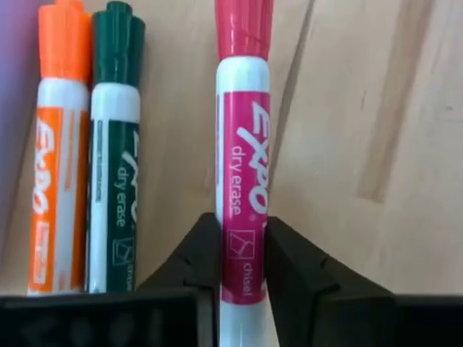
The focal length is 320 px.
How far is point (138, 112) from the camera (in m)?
0.11
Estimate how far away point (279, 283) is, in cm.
8.0
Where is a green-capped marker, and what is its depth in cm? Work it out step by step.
Position in the image: (118, 26)
Edge pixels: (90, 146), (138, 147)
Apparent size = √((138 − 90)² + (147 − 146)²) = 48 px
True size ≈ 1.6 cm
Distance from the camera = focal length × true size / apparent size = 320 × 1.6 / 48 = 10.7 cm
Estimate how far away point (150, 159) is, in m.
0.12
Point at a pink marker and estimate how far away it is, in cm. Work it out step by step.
Position in the image: (234, 161)
Edge pixels: (216, 172), (267, 172)
Apparent size = 267 − 216 = 51 px
True size ≈ 1.5 cm
Distance from the camera = focal length × true size / apparent size = 320 × 1.5 / 51 = 9.4 cm
